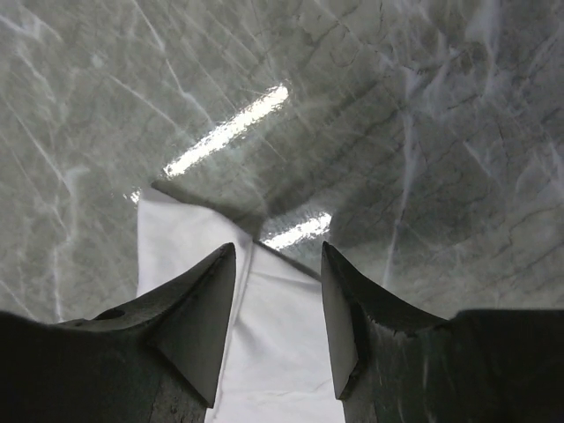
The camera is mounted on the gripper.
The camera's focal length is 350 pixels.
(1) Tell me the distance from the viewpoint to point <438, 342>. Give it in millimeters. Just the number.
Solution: 39
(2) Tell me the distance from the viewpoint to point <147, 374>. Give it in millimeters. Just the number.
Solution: 61
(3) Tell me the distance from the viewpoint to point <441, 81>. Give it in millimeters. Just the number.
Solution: 113
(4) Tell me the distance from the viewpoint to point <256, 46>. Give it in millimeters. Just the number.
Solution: 124
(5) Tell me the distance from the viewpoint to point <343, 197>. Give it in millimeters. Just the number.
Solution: 143
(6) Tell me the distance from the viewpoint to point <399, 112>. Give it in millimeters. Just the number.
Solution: 121
